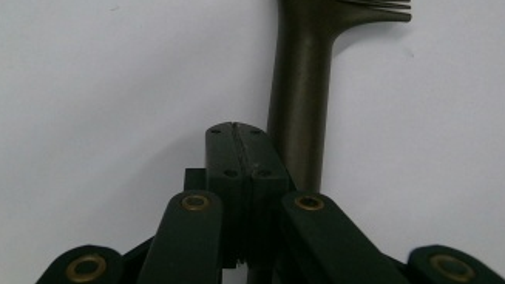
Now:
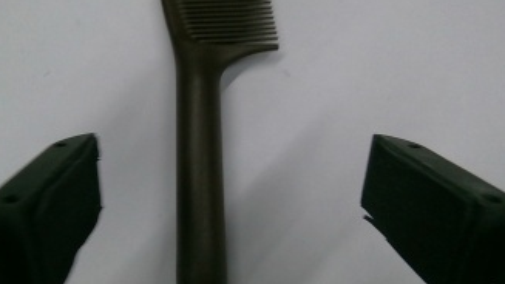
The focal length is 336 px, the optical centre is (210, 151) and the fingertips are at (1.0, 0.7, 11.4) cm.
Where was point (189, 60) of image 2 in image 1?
[299, 15]
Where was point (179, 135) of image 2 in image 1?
[277, 102]
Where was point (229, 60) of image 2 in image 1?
[349, 24]
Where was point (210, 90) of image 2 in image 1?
[322, 54]
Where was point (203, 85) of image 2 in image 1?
[314, 47]
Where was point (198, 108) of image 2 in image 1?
[305, 74]
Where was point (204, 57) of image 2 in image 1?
[319, 15]
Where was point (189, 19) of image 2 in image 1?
out of view
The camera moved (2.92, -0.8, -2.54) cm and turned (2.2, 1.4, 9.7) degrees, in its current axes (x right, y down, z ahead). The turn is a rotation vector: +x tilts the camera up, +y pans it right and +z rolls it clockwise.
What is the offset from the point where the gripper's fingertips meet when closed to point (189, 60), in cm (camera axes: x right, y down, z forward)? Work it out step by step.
In image 1: (299, 15)
Lens distortion: small
Corrected for the turn = (299, 15) rotated by (-2.2, -1.4, -9.7) degrees = (266, 18)
Shift in x = 266 − 189 = 77 px
Pixels from centre = 266 − 210 = 56 px
Depth = (focal length × move right − pixels from centre × move ahead) / shift = (336 × 2.92 − 56 × (-2.54)) / 77 = (981.12 − (-142.24)) / 77 = 1123.36 / 77 = 14.6 cm
Right of the camera = (x − centre x) × depth / focal length = (189 − 210) × 14.6 / 336 = -0.9 cm
Down from the camera = (y − centre y) × depth / focal length = (60 − 151) × 14.6 / 336 = -4.0 cm
From the fingertips = (right, down, depth) − fingertips = (-0.9, -4.0, 14.6) − (1.0, 0.7, 11.4) = (-1.9, -4.7, 3.2) cm
Between the fingers? no
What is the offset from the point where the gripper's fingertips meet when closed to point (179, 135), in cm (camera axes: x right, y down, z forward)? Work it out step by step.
In image 1: (277, 102)
Lens distortion: small
Corrected for the turn = (277, 102) rotated by (-2.2, -1.4, -9.7) degrees = (260, 105)
Shift in x = 260 − 179 = 81 px
Pixels from centre = 260 − 210 = 50 px
Depth = (focal length × move right − pixels from centre × move ahead) / shift = (336 × 2.92 − 50 × (-2.54)) / 81 = (981.12 − (-127)) / 81 = 1108.12 / 81 = 13.7 cm
Right of the camera = (x − centre x) × depth / focal length = (179 − 210) × 13.7 / 336 = -1.3 cm
Down from the camera = (y − centre y) × depth / focal length = (135 − 151) × 13.7 / 336 = -0.7 cm
From the fingertips = (right, down, depth) − fingertips = (-1.3, -0.7, 13.7) − (1.0, 0.7, 11.4) = (-2.3, -1.4, 2.3) cm
Between the fingers? no
